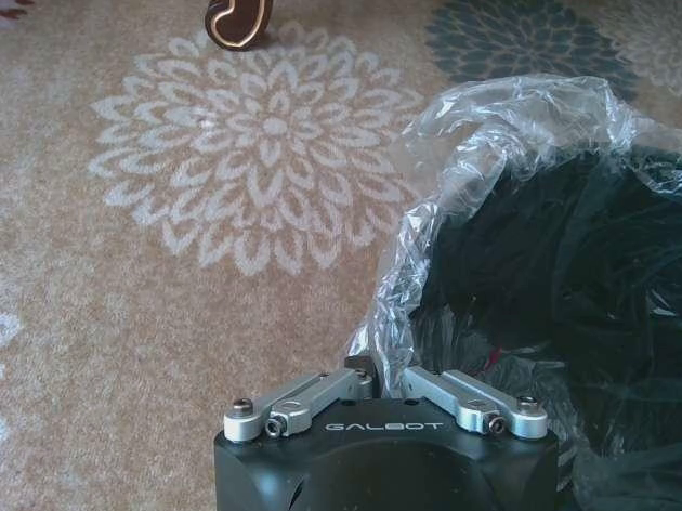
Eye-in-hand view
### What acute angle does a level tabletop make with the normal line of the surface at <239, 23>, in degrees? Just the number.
1

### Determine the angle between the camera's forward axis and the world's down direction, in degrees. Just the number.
29

